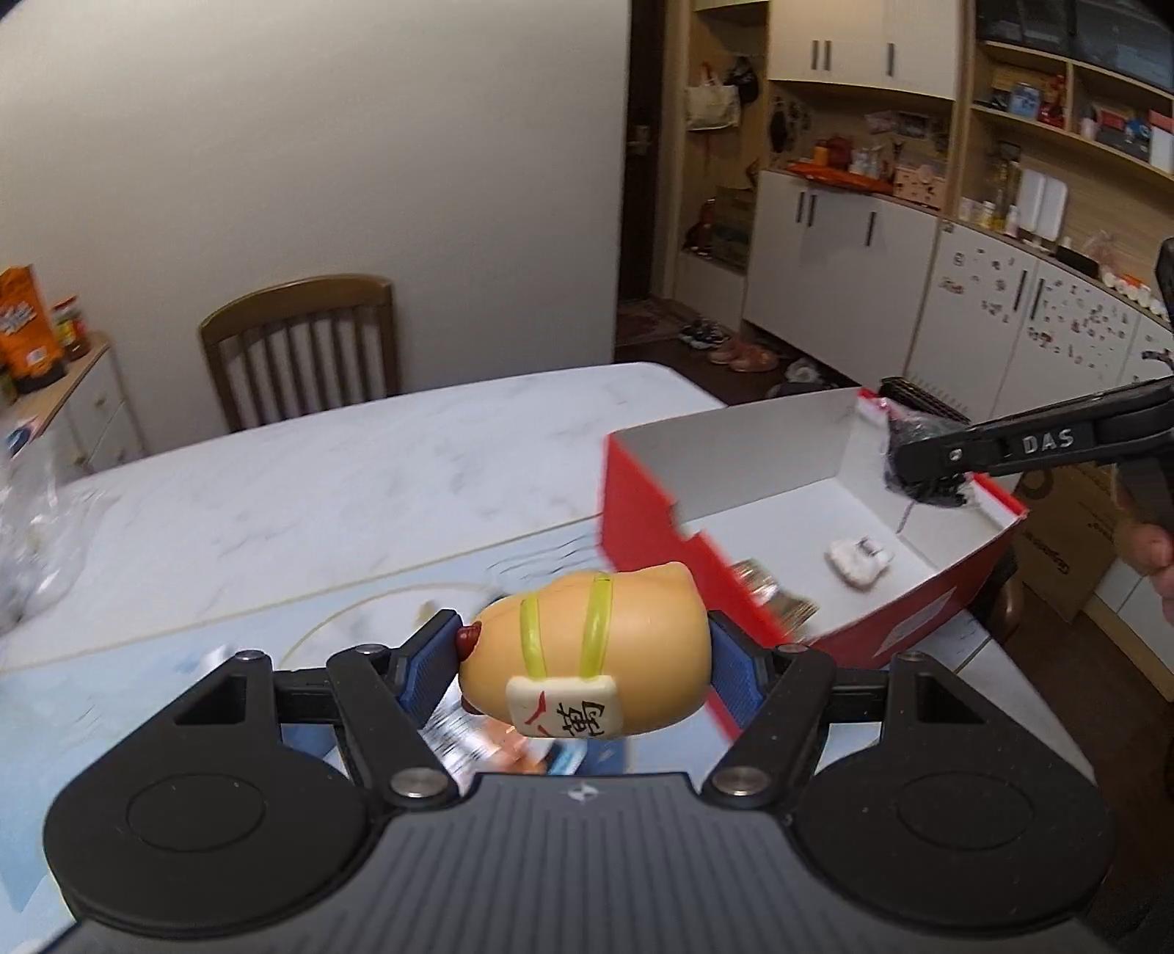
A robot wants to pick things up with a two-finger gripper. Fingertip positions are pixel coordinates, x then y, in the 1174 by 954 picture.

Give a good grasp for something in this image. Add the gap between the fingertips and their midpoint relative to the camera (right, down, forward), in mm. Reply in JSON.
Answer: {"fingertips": [[820, 567], [893, 569]], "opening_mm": 73, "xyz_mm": [237, 68, 427]}

